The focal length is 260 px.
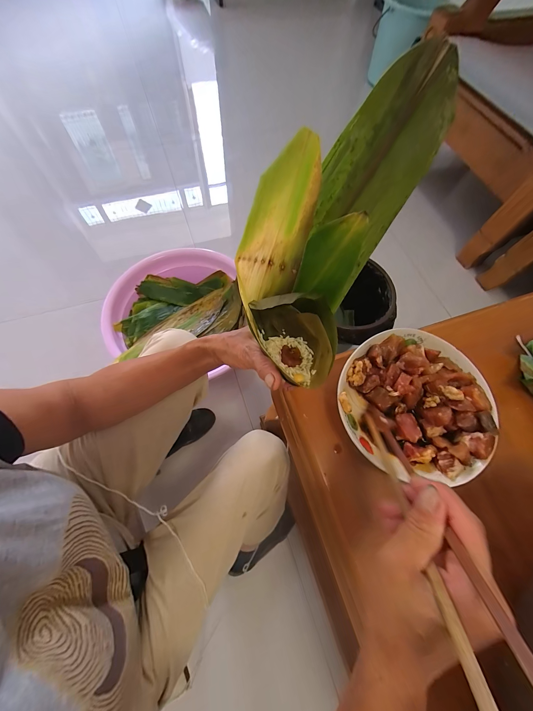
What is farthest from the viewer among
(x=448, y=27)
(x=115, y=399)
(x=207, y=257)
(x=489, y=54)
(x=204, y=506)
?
(x=489, y=54)

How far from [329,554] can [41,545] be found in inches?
10.29

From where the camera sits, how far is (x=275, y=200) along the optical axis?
0.595 feet

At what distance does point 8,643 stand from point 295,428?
28.0cm

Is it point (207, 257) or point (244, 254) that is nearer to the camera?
point (244, 254)

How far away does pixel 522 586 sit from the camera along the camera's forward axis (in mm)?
246

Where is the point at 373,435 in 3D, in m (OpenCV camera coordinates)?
(0.126, 0.094, 0.305)

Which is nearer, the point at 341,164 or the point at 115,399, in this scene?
the point at 341,164

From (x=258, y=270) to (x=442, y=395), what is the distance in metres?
0.26

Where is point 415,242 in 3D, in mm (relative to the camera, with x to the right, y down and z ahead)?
(642, -484, 1115)

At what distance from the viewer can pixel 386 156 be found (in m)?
0.18

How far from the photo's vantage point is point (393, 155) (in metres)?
0.18

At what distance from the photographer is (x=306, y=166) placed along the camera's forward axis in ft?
0.56

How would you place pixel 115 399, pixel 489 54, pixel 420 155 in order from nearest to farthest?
pixel 420 155 < pixel 115 399 < pixel 489 54

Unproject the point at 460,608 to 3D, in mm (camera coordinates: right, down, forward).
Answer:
(107, 139, 142)

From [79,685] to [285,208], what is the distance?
36.0 cm

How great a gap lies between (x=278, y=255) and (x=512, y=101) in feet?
4.66

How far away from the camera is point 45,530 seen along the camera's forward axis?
21.4 cm

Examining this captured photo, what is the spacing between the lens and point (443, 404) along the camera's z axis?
0.31 meters

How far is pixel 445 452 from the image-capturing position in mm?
285

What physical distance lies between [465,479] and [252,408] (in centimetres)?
63.2

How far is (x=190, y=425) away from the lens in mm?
692
